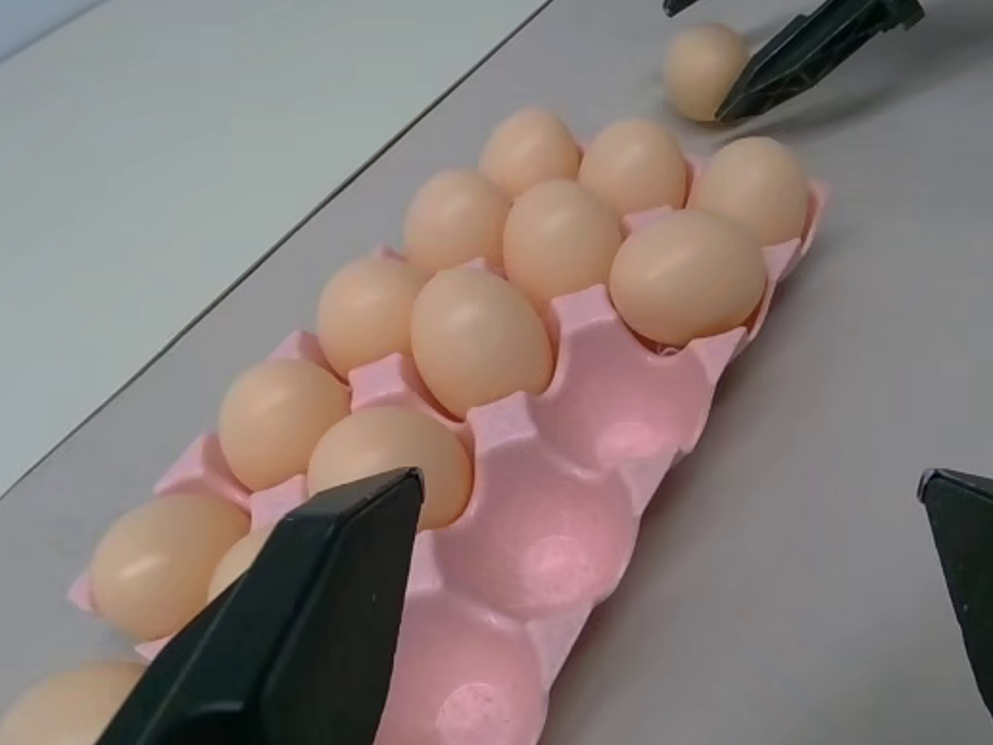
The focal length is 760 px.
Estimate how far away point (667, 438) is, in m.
0.214
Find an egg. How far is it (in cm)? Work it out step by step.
Position in the image: (688, 275)
Endpoints: (613, 301), (760, 252)
Apparent span = sqrt((760 - 613)**2 + (301 - 252)**2) = 155 px
Actual span ~ 4.4 cm
Depth = focal length * actual span / apparent span = 760 * 4.4 / 155 = 21.6 cm
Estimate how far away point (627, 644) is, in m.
0.194
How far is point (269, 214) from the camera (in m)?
0.343
